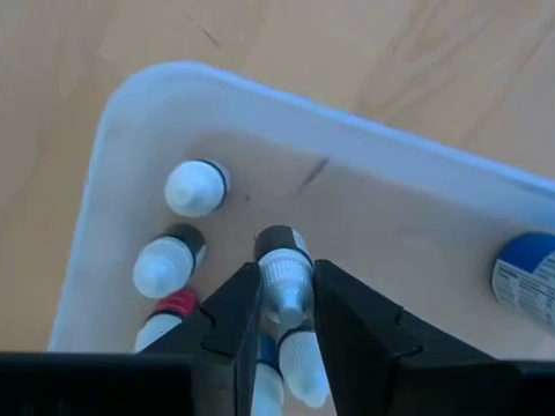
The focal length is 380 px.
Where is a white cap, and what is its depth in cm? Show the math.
Position in the image: (197, 185)
Edges: (196, 161), (196, 216)
Apparent size = 216 - 161 = 55 px
True size ≈ 1.7 cm
Depth = focal length * true size / apparent size = 380 * 1.7 / 55 = 11.7 cm
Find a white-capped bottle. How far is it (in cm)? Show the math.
Position in the image: (171, 255)
Edges: (150, 242), (187, 280)
Apparent size = sqrt((187 - 150)^2 + (280 - 242)^2) = 53 px
True size ≈ 1.7 cm
Depth = focal length * true size / apparent size = 380 * 1.7 / 53 = 12.2 cm
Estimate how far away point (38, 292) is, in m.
0.160
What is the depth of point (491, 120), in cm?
14.5
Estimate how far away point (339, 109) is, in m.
0.146
